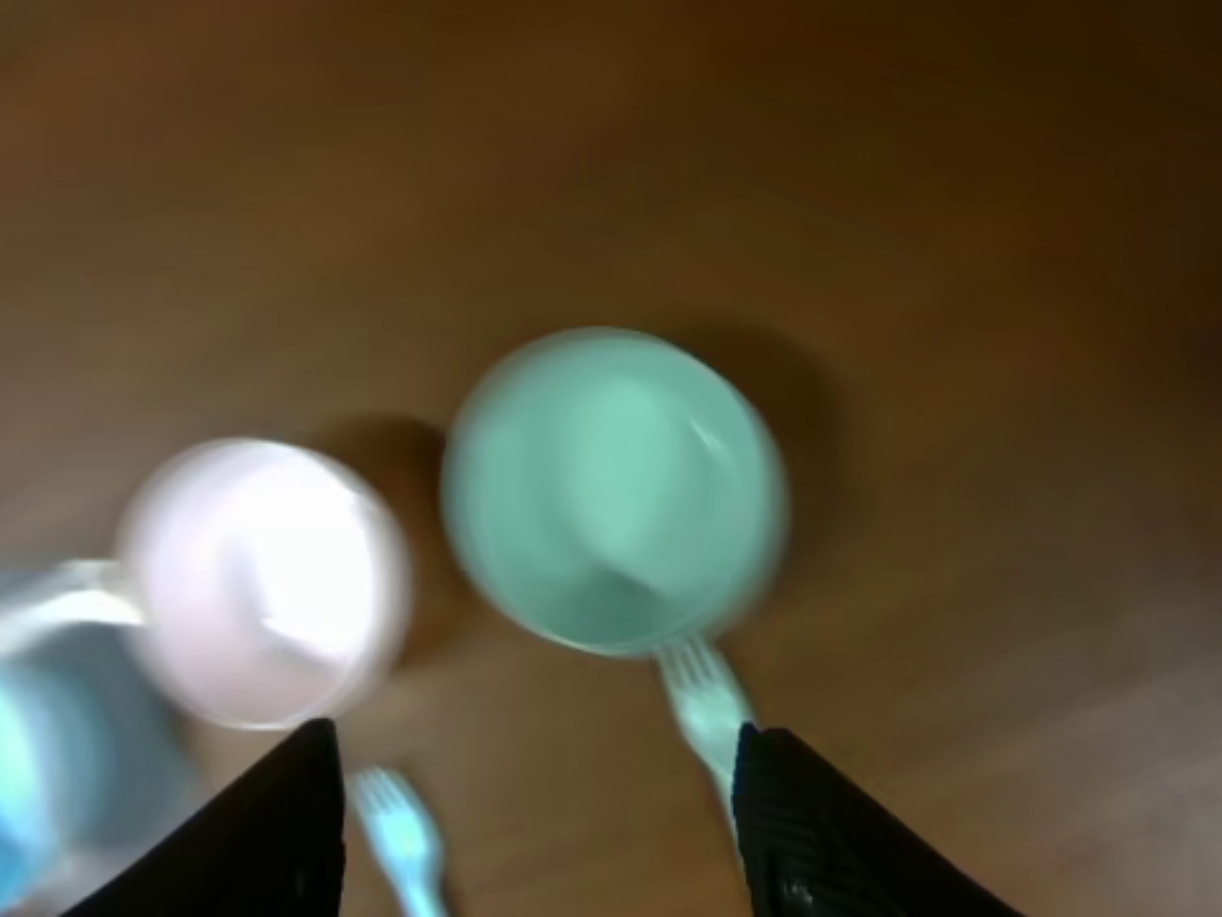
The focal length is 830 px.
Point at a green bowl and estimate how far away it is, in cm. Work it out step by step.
Position in the image: (614, 505)
Opposite edges: (444, 491), (782, 491)
Span in pixels = 782 - 444 = 338 px
Physical span ≈ 15.0 cm
Distance from the camera = focal length · physical span / span in pixels = 830 · 15.0 / 338 = 36.8 cm
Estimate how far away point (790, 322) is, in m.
0.355
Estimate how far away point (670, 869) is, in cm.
35.2
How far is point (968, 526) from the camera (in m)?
0.338
